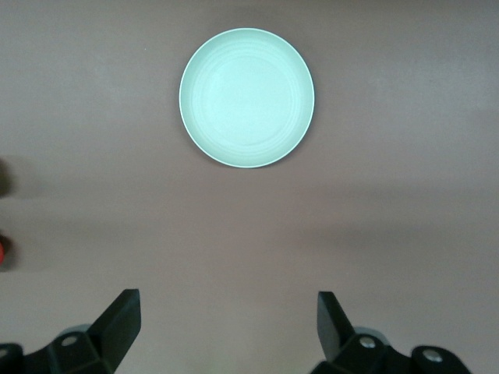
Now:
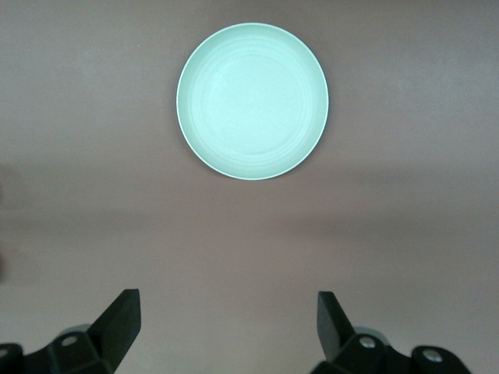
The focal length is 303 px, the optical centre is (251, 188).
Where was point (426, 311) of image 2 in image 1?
[410, 290]
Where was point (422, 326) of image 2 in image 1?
[407, 305]
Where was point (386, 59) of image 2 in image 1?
[365, 59]
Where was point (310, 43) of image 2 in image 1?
[297, 45]
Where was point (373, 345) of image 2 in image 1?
on the gripper
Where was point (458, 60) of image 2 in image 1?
[428, 60]
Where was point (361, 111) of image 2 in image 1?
[344, 105]
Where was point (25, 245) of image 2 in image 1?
[38, 233]
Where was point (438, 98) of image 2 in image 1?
[412, 93]
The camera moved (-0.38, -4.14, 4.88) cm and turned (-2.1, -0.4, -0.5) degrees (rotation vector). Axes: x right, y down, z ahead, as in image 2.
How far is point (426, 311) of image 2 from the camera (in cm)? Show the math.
Match in image 1: (410, 290)
Lens distortion: small
Without the rotation = (410, 290) rotated by (2.1, 0.4, 0.5) degrees = (410, 280)
Disparity in y = 280 - 311 = -31 px
Pixels from centre = 280 - 188 = 92 px
Depth = (focal length * move down - pixels from centre * move ahead) / disparity = (303 * (-4.14) - 92 * 4.88) / (-31) = (-1254.42 - 448.96) / (-31) = -1703.38 / (-31) = 54.9 cm
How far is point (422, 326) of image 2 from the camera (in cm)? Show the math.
Match in image 1: (407, 305)
Lens distortion: small
Without the rotation = (407, 305) rotated by (2.1, 0.4, 0.5) degrees = (407, 294)
Disparity in y = 294 - 326 = -32 px
Pixels from centre = 294 - 188 = 106 px
Depth = (focal length * move down - pixels from centre * move ahead) / disparity = (303 * (-4.14) - 106 * 4.88) / (-32) = (-1254.42 - 517.28) / (-32) = -1771.7 / (-32) = 55.4 cm
